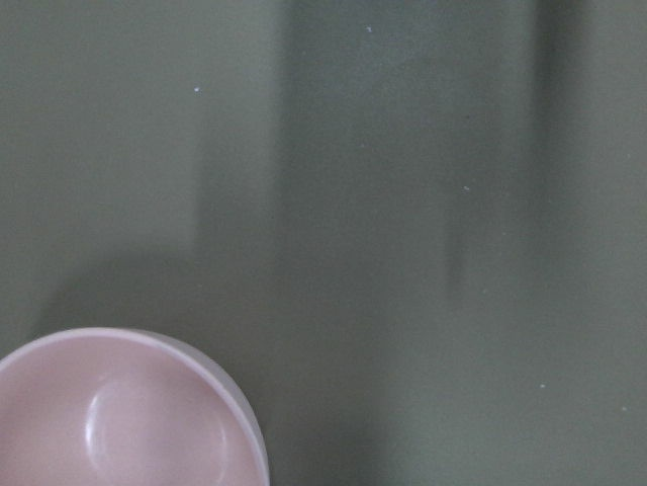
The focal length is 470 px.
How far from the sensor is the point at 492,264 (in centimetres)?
22.7

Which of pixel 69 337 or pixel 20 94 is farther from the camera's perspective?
pixel 20 94

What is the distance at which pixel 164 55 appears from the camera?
0.235 m

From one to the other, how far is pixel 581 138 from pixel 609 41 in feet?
0.156

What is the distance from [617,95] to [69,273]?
28.5 cm

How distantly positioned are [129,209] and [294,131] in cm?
9.3

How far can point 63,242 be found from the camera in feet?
0.791

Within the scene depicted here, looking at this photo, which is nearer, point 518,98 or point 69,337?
point 69,337

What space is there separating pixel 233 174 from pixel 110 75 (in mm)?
81

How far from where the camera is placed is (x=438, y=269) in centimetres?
22.9

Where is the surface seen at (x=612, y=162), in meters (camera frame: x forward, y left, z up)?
(0.222, -0.137, 0.038)

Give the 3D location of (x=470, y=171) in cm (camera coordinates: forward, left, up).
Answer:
(22.7, -7.1, 3.4)

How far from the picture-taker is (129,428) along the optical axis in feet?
0.760

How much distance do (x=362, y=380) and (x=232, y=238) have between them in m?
0.096

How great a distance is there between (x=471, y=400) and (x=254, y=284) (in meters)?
0.122

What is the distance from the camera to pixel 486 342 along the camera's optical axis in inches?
8.99

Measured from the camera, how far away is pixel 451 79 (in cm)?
22.7

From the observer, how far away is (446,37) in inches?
8.91

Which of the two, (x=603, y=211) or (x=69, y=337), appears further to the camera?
(x=603, y=211)

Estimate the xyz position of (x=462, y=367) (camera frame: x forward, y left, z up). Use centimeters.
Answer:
(22.9, -6.8, -6.2)

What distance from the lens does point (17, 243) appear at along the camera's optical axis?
0.796 ft
